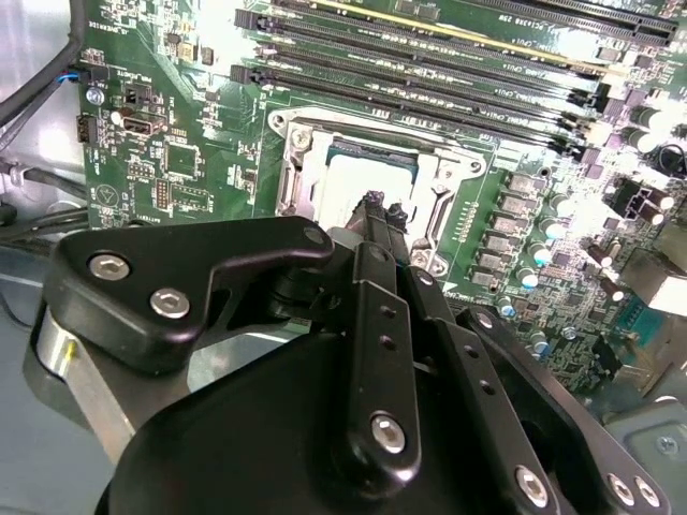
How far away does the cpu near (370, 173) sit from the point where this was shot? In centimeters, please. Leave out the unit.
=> 19.6
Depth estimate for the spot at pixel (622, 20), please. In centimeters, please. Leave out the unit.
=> 15.9
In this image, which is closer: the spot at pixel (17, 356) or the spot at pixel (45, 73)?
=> spot at pixel (45, 73)
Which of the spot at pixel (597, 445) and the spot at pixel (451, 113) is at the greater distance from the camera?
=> spot at pixel (451, 113)
